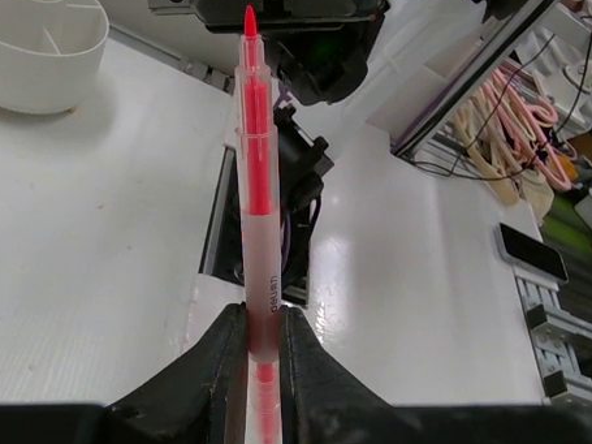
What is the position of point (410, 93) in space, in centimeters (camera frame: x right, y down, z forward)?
(17.7, -19.8, 80.8)

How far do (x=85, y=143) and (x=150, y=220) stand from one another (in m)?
0.11

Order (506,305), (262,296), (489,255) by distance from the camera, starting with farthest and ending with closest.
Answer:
(489,255) > (506,305) > (262,296)

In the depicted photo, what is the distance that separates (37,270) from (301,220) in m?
0.31

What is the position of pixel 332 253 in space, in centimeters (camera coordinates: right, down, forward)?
(4.5, 4.0, 63.7)

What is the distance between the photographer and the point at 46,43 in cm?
49.1

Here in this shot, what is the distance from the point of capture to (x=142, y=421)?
6.4cm

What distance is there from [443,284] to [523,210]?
349mm

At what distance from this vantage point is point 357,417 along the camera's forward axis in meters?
0.03

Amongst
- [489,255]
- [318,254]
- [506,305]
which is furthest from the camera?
[489,255]

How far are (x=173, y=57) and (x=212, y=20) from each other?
2.022 feet

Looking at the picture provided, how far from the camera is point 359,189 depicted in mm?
744

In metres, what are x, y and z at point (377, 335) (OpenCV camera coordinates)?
(0.096, 0.133, 0.592)

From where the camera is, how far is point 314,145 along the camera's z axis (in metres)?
0.49

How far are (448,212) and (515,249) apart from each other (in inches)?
4.88

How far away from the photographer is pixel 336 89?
31.9 centimetres

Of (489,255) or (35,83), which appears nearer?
(35,83)

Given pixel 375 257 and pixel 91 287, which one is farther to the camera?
pixel 375 257

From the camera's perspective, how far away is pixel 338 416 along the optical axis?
34 millimetres

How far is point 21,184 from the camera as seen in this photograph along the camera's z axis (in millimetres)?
485

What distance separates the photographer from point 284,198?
1.664 feet

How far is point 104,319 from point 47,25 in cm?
28.6

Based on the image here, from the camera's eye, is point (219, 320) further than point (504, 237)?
No
